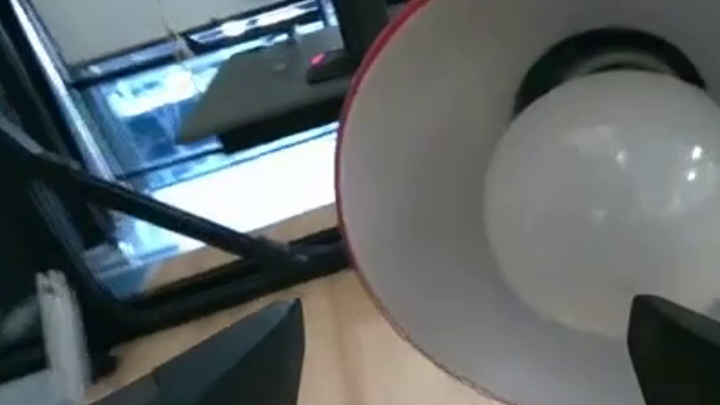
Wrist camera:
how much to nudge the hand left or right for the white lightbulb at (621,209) right: 1.3 in
